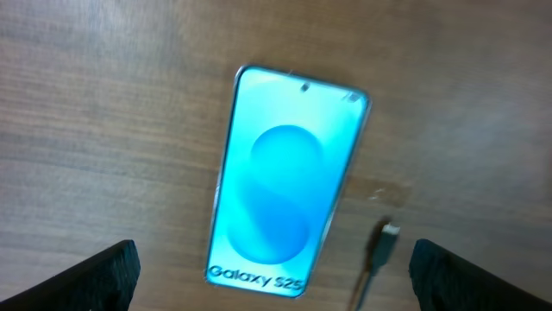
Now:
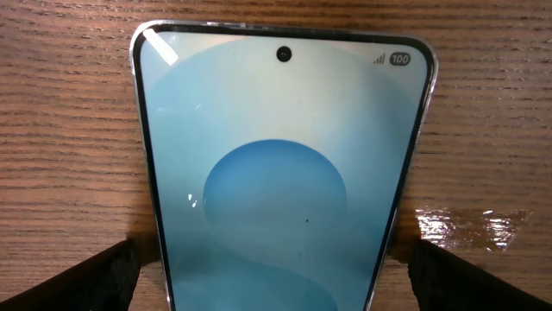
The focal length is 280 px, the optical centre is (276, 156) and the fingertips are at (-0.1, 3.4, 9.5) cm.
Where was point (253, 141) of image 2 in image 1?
[282, 126]
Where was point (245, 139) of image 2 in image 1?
[279, 125]
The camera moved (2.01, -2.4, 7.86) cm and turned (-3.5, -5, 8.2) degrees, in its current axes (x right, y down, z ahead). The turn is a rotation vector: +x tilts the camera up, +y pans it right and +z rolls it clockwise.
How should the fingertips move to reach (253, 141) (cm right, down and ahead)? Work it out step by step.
Match in image 1: (282, 126)
Lens distortion: small
Without the rotation = (282, 126) rotated by (3.5, 5, -8.2) degrees = (301, 106)
Parallax in x = 301 - 253 = 48 px
Pixels from centre = 301 - 276 = 25 px
Depth = (focal length * move right - pixels from centre * move ahead) / parallax = (280 * 2.01 - 25 * 7.86) / 48 = (562.8 - 196.5) / 48 = 366.3 / 48 = 7.6 cm
Right of the camera = (x - centre x) * depth / focal length = (253 - 276) * 7.6 / 280 = -0.6 cm
Down from the camera = (y - centre y) * depth / focal length = (141 - 156) * 7.6 / 280 = -0.4 cm
From the fingertips = (right, down, depth) - fingertips = (-0.6, -0.4, 7.6) - (-0.1, 3.4, 9.5) = (-0.5, -3.8, -1.9) cm
Between the fingers? no
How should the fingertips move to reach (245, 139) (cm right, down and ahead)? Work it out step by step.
Match in image 1: (279, 125)
Lens distortion: small
Without the rotation = (279, 125) rotated by (3.5, 5, -8.2) degrees = (298, 106)
Parallax in x = 298 - 245 = 53 px
Pixels from centre = 298 - 276 = 22 px
Depth = (focal length * move right - pixels from centre * move ahead) / parallax = (280 * 2.01 - 22 * 7.86) / 53 = (562.8 - 172.92) / 53 = 389.88 / 53 = 7.4 cm
Right of the camera = (x - centre x) * depth / focal length = (245 - 276) * 7.4 / 280 = -0.8 cm
Down from the camera = (y - centre y) * depth / focal length = (139 - 156) * 7.4 / 280 = -0.4 cm
From the fingertips = (right, down, depth) - fingertips = (-0.8, -0.4, 7.4) - (-0.1, 3.4, 9.5) = (-0.7, -3.8, -2.1) cm
Between the fingers? no
